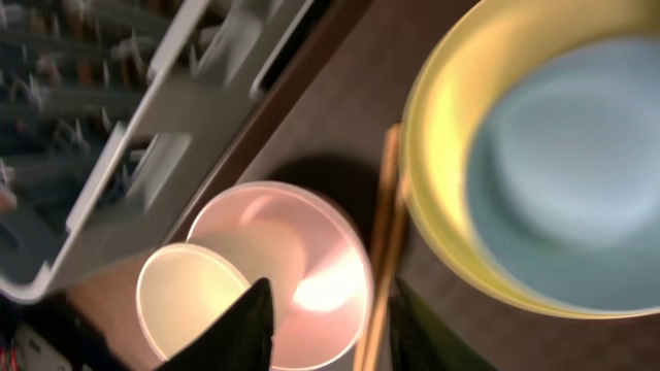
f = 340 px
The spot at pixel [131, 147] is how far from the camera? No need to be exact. 15 centimetres
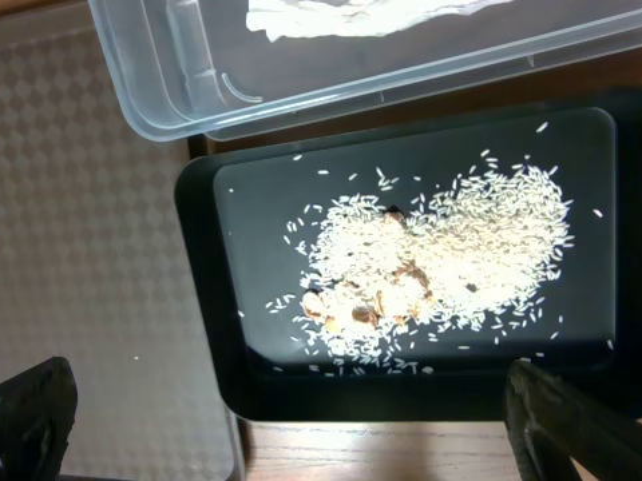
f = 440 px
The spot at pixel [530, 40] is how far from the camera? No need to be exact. 25 centimetres
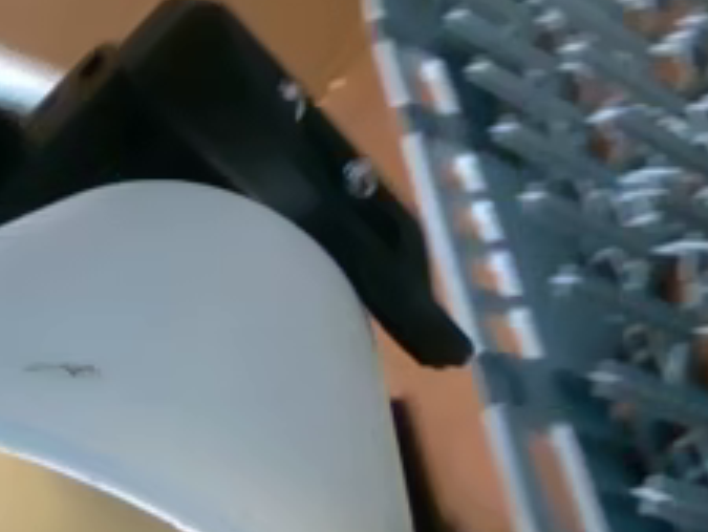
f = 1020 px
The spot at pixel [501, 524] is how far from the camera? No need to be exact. 54 centimetres
